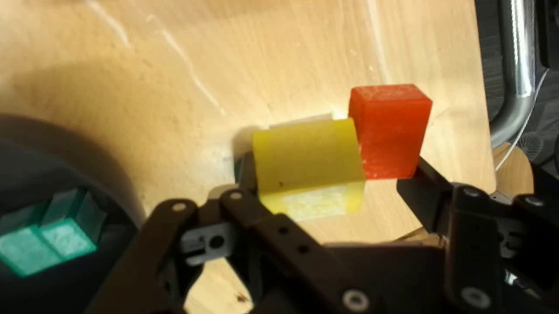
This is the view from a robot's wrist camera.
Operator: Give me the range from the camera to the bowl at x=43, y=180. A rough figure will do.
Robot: 9 inches
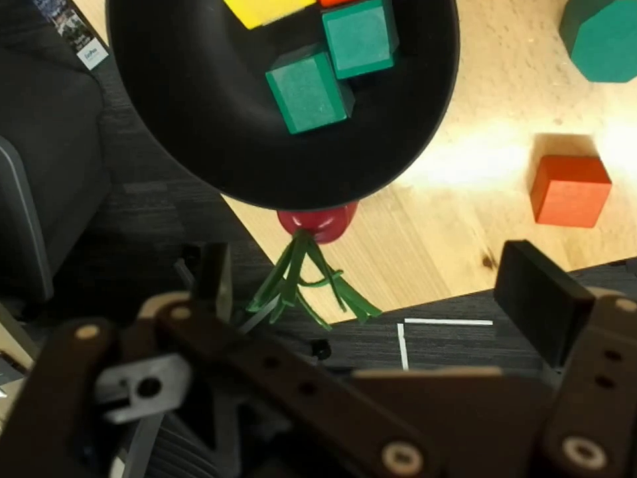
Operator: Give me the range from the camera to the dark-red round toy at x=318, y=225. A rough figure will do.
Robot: 12 inches
